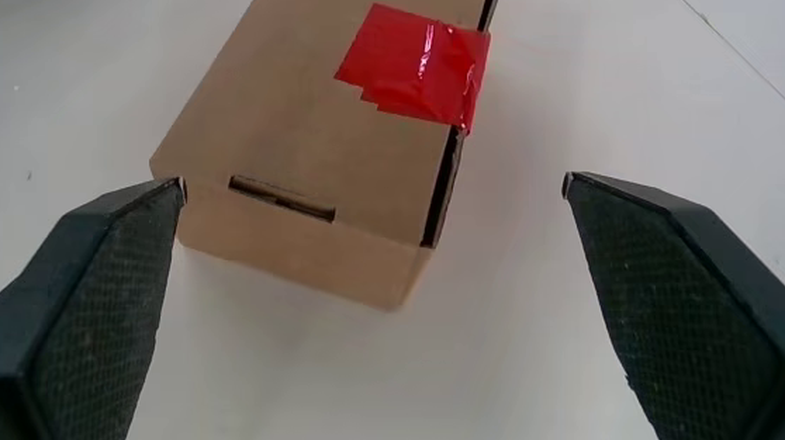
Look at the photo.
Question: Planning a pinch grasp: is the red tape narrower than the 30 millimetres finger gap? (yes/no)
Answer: No.

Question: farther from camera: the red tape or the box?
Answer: The red tape.

